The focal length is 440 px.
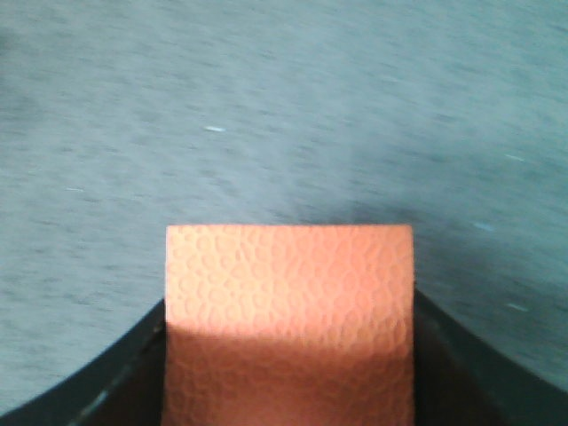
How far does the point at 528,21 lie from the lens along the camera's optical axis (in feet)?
0.782

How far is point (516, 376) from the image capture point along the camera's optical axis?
0.070 meters

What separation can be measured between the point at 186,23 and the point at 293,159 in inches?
4.49

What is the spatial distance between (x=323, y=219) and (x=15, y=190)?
184 millimetres

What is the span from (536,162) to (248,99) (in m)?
0.155

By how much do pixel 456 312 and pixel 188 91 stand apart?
189 mm

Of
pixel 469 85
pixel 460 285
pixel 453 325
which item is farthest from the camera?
pixel 469 85

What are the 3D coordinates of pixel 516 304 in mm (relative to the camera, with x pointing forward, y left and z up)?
(204, -109, -47)

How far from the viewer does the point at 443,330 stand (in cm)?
8.3

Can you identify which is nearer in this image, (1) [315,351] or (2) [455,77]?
(1) [315,351]

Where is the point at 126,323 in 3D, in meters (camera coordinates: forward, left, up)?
(0.231, 0.081, -0.064)

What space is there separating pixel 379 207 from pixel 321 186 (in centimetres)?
3.2

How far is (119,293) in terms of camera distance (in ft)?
0.775

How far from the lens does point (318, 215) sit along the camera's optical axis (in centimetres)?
23.0

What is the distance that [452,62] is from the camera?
23.9cm

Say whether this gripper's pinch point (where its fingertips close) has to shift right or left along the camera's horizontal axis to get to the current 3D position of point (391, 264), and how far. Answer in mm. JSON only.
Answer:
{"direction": "right", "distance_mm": 21}

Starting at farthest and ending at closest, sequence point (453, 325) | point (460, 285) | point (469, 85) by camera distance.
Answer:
point (469, 85)
point (460, 285)
point (453, 325)

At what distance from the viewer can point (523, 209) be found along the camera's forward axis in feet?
0.703

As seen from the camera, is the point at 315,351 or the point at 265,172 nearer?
the point at 315,351

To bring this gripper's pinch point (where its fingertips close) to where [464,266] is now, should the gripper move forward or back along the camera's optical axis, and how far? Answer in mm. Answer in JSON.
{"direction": "forward", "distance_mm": 95}

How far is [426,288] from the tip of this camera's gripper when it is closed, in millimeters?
117

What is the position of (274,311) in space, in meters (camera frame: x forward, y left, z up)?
(0.094, 0.001, -0.023)

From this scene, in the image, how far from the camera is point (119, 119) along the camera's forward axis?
0.264 meters

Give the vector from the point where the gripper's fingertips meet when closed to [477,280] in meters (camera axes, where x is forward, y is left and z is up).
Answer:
(0.093, -0.091, -0.005)

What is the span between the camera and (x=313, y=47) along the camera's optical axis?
0.255 meters

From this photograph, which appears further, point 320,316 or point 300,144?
point 300,144

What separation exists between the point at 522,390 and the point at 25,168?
0.917ft
